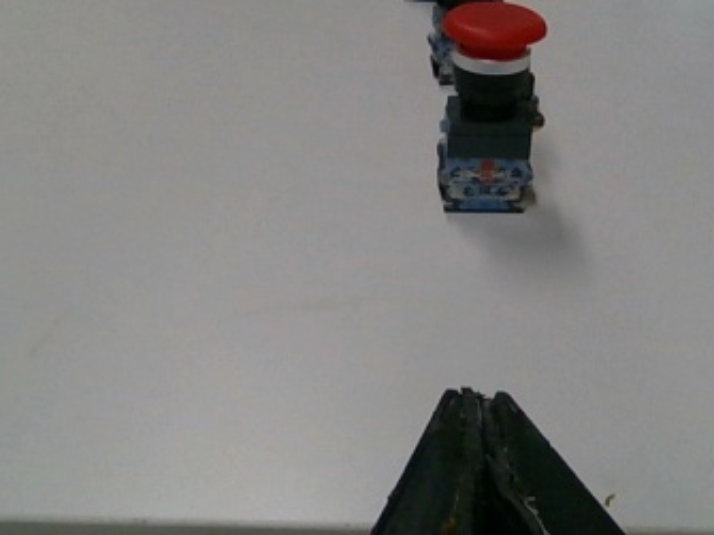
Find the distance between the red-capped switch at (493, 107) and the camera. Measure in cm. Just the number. 31.5
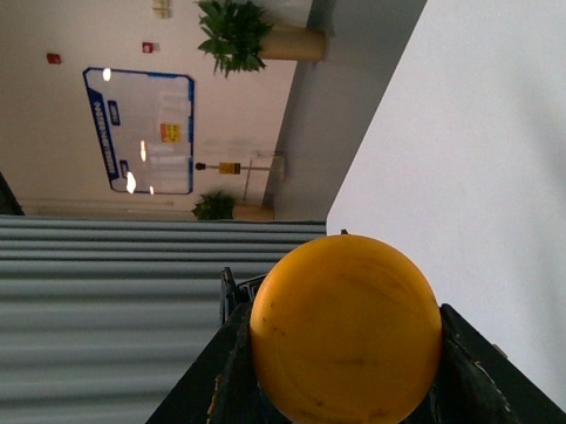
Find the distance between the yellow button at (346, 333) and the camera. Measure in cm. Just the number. 8.5
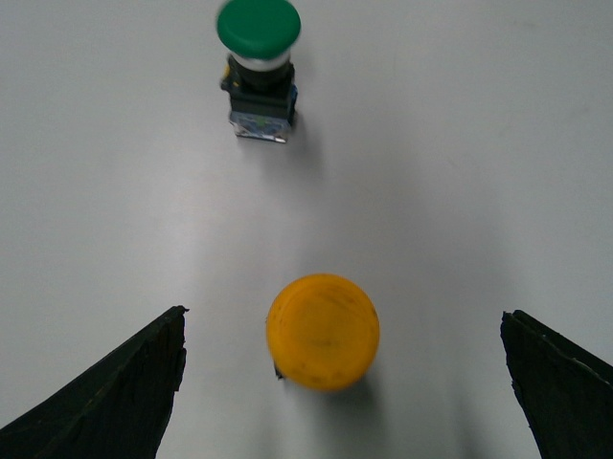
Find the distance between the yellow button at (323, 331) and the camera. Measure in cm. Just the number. 12.0
